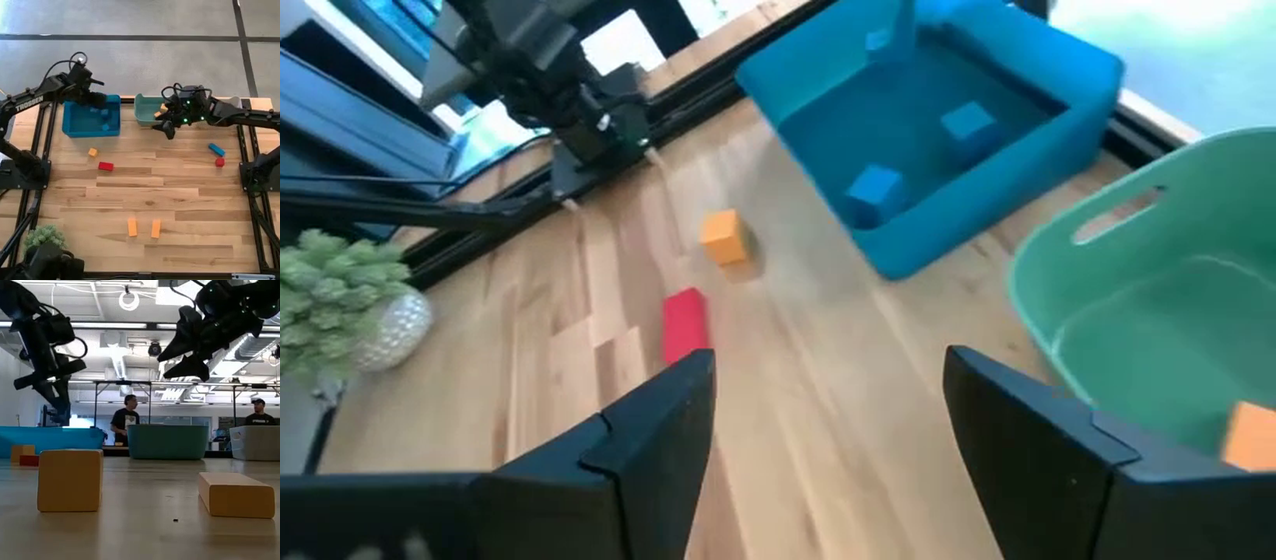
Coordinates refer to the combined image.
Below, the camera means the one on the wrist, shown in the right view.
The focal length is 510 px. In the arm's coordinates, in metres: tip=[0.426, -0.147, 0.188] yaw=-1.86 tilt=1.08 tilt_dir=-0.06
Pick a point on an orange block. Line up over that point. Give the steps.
Orange block: pixel (1252, 428)
Going straight down, the gripper lands at: (959, 546)
Offset right in the image ≈ 0.131 m
Offset up in the image ≈ 0.033 m
Image right, in the arm's axes = (cos(yaw), sin(yaw)) = (cos(-1.86), sin(-1.86)) = (-0.285, -0.958)
Image up, in the arm's axes = (-sin(yaw), cos(yaw)) = (0.958, -0.285)
Move = offset right × image right + offset up × image up = 0.131 × (-0.285, -0.958) + 0.033 × (0.958, -0.285) = (-0.006, -0.135) m
Goal = tip + move = (0.426, -0.147) + (-0.006, -0.135) = (0.420, -0.282) m
Distance to move = √((-0.006)² + (-0.135)²) = 0.135 m
Lined up before the move (within 0.02 m)? 0.135 ≥ 0.02, so no
